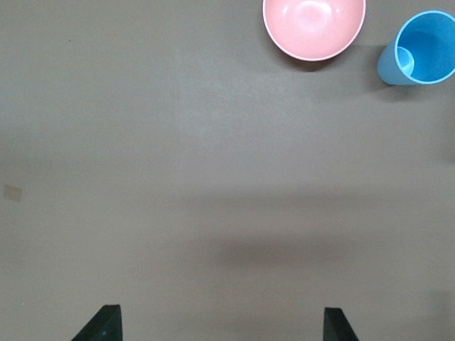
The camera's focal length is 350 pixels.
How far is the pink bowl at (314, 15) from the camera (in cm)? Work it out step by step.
Real span ≈ 13.4 cm
Edge pixels: (263, 18), (364, 18)
Apparent span = 364 - 263 = 101 px
Distance = focal length * real span / apparent span = 350 * 13.4 / 101 = 46.4 cm
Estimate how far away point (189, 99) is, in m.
0.525
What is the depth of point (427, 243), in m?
0.549
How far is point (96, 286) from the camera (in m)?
0.578
